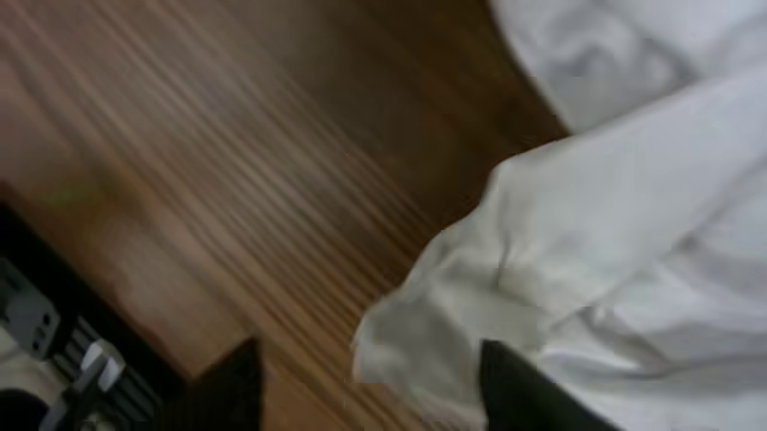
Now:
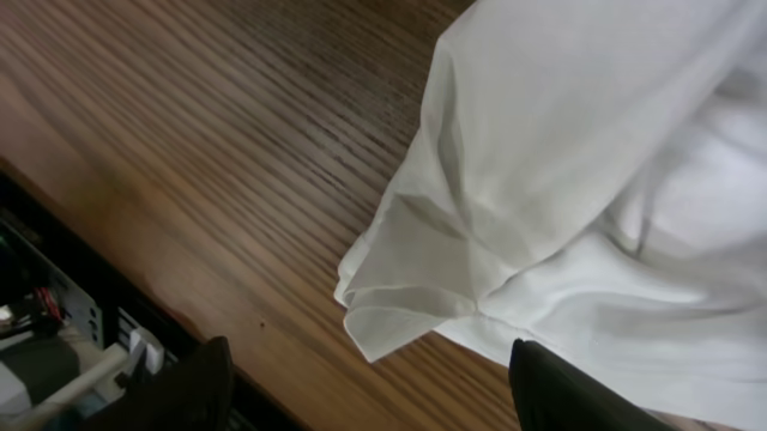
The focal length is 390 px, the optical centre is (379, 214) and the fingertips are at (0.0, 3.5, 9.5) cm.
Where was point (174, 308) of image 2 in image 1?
[143, 324]
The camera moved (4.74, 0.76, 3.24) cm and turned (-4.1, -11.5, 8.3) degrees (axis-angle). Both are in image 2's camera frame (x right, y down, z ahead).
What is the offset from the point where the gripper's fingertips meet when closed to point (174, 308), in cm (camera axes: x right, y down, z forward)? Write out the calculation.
Match in image 1: (143, 324)
Lens distortion: small
Without the rotation = (143, 324) rotated by (4.1, 11.5, -8.3) degrees = (256, 310)
Disparity in x = 256 - 174 = 82 px
Pixels from centre = 256 - 379 = -123 px
Depth = (focal length * move right - pixels from centre * move ahead) / disparity = (390 * 4.74 - (-123) * 3.24) / 82 = (1848.6 - (-398.52)) / 82 = 2247.12 / 82 = 27.4 cm
Right of the camera: about -14.6 cm
Down from the camera: about 6.7 cm
Offset = (right, down, depth) - fingertips = (-14.6, 6.7, 27.4) - (0.0, 3.5, 9.5) = (-14.6, 3.2, 17.9) cm
Would closing now pinch that exact spot? no
